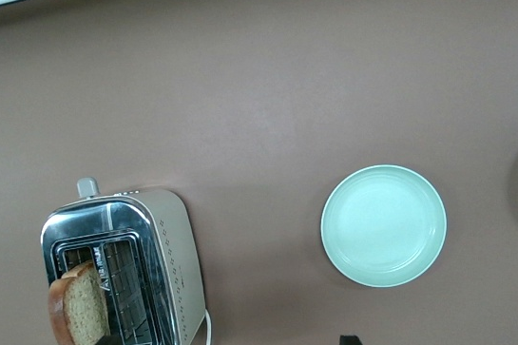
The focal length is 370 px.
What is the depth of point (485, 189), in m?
0.594
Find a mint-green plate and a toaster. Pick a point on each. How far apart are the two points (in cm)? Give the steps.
Mint-green plate: pixel (384, 219), depth ≈ 60.3 cm
Toaster: pixel (135, 233), depth ≈ 45.0 cm
Gap across the image ≈ 35.8 cm
Depth gap = 60.3 − 45.0 = 15.3 cm
Total distance = √(gap across the image² + depth gap²) = √(35.8² + 15.3²) = 38.9 cm
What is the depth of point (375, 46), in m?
0.582
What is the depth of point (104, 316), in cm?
47.7
